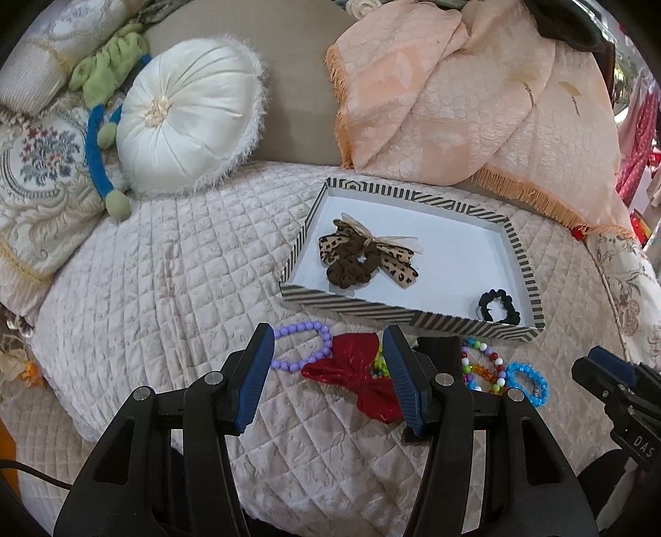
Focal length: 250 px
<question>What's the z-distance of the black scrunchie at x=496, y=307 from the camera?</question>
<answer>283 millimeters</answer>
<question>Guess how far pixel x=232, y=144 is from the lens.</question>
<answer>408 millimeters</answer>
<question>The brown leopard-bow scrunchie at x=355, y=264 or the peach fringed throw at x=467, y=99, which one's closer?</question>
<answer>the brown leopard-bow scrunchie</answer>
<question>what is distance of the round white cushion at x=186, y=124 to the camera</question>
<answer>364 millimeters</answer>
